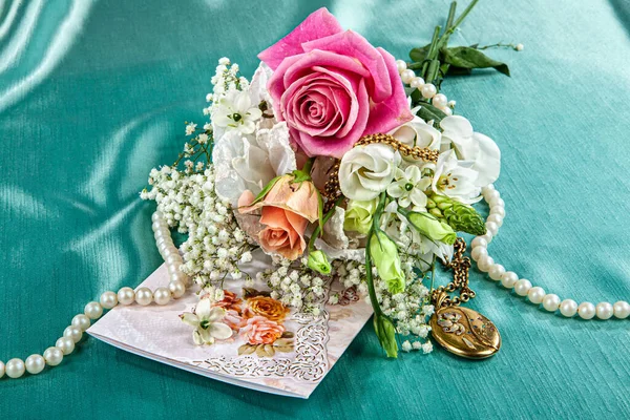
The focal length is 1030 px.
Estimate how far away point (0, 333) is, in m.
0.639
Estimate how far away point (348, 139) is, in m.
0.610
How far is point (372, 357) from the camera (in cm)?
63.4
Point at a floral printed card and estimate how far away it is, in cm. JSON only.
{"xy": [236, 357], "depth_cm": 61.3}
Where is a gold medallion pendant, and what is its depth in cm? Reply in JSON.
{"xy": [459, 318], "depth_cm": 65.4}
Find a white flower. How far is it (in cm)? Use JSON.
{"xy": [251, 161], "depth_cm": 62.1}
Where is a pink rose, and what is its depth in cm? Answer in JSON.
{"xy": [333, 86], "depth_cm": 60.3}
